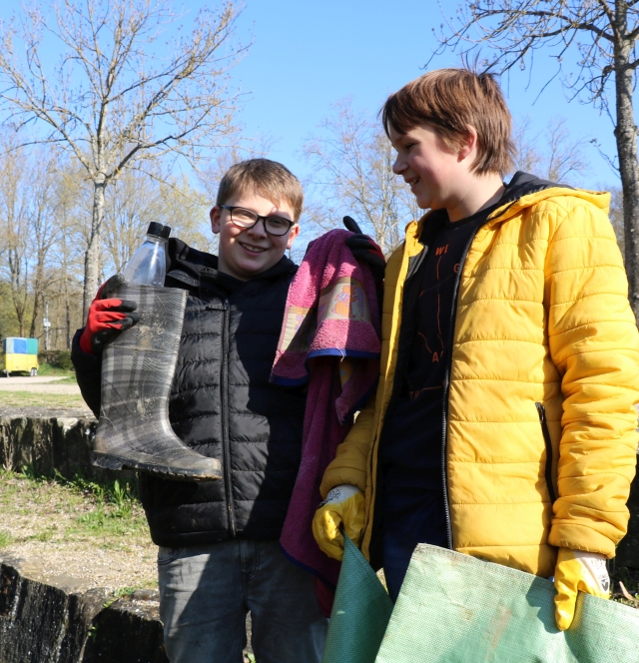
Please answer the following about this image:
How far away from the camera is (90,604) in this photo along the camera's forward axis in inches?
117

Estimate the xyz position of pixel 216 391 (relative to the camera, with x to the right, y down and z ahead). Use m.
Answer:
(-0.30, 0.17, 2.02)

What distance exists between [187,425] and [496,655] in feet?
3.40

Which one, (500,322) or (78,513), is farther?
(78,513)

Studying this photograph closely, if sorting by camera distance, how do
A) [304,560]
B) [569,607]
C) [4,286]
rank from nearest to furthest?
[569,607] → [304,560] → [4,286]

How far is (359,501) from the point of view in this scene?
1.79 m

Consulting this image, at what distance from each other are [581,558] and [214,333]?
3.86 ft

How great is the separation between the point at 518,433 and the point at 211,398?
2.96ft

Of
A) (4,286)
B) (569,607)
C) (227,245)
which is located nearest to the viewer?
(569,607)

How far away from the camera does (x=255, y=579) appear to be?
1.97m

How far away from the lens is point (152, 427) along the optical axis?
1928 mm

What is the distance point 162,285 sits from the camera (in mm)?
2150

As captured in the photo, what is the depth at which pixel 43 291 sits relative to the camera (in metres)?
33.4

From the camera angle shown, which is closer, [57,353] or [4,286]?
[57,353]

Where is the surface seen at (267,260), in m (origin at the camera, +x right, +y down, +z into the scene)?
(-0.16, -0.22, 2.20)

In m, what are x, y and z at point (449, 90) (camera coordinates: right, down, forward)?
(0.33, -0.61, 1.77)

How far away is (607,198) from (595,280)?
0.83ft

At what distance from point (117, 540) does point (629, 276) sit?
399 centimetres

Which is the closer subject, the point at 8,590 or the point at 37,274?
the point at 8,590

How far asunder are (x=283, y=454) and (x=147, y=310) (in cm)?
57

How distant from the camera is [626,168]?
5.24m

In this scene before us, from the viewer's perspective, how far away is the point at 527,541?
1448 millimetres

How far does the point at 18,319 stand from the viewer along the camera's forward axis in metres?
32.6
